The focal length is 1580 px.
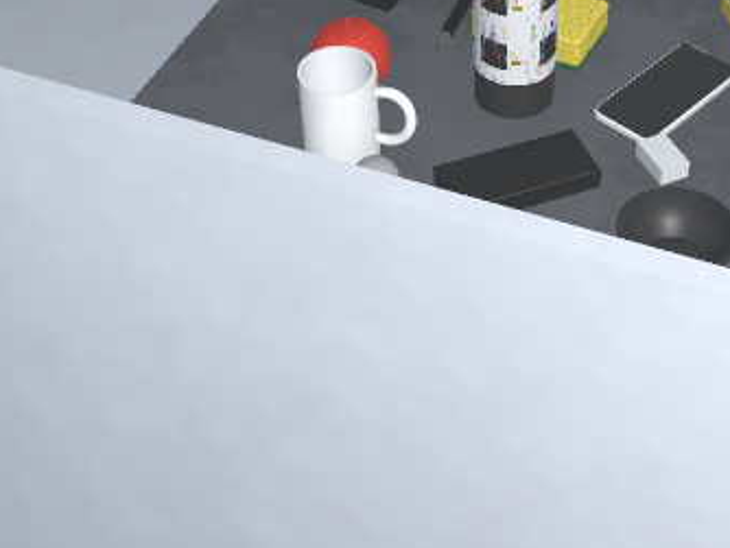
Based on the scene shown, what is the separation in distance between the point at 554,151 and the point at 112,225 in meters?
0.49

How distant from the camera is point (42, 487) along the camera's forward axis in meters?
1.34

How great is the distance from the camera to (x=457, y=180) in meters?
1.37

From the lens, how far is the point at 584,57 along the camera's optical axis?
4.942ft

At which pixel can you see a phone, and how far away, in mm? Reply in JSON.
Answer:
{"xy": [665, 92], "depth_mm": 1461}

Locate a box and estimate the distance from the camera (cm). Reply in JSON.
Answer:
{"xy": [523, 171], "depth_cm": 137.7}

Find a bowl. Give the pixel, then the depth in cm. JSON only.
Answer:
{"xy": [680, 223], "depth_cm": 133.6}

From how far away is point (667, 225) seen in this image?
1338 millimetres

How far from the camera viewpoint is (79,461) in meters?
1.28

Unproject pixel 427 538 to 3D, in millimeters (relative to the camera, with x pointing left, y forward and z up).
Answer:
(-44, 1135, -186)

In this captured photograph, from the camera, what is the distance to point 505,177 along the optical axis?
4.501 ft

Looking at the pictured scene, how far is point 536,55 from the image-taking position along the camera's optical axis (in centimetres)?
140.8

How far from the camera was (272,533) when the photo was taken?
1225mm

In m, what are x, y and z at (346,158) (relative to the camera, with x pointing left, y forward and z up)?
(0.016, 1.401, 0.103)
